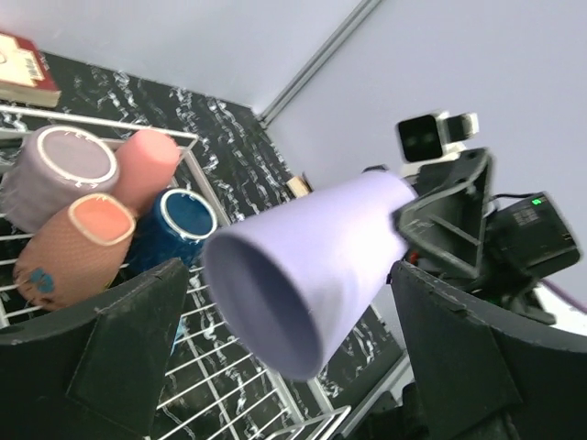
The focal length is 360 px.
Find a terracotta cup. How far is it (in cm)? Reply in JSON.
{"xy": [70, 261], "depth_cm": 29.5}
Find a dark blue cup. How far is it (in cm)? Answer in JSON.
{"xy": [174, 229], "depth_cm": 37.7}
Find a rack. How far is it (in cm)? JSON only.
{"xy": [286, 423], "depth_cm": 49.1}
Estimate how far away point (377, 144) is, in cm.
87.9
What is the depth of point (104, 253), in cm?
30.0
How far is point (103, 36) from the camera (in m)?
0.604
